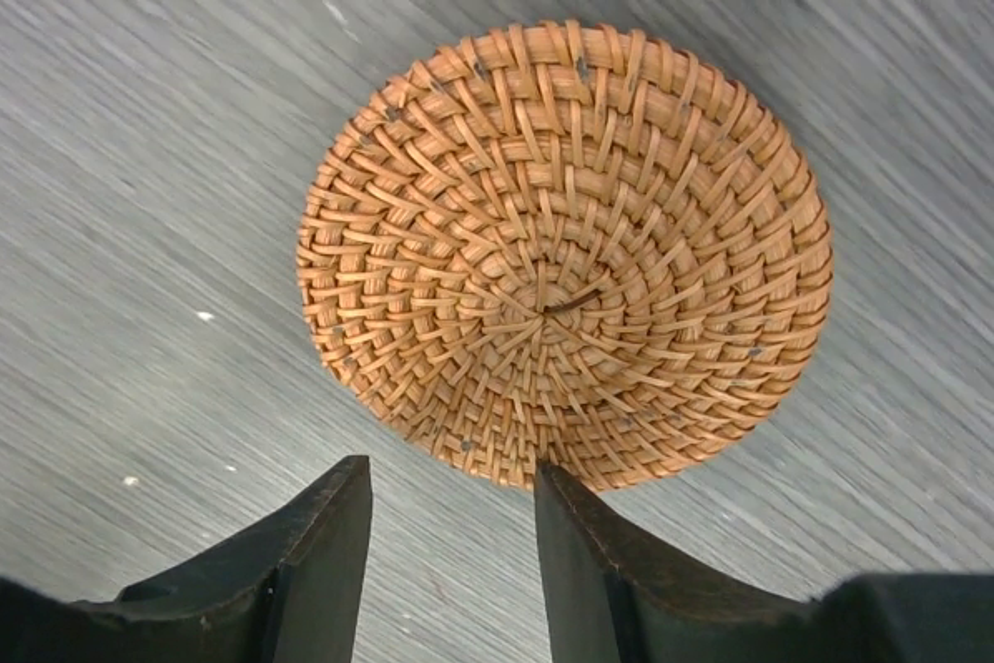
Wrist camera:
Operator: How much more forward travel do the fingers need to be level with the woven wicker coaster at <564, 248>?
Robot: 1.6 centimeters.
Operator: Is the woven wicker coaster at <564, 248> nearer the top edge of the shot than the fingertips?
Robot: Yes.
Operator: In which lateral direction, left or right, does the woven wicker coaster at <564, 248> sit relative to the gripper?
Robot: Right.
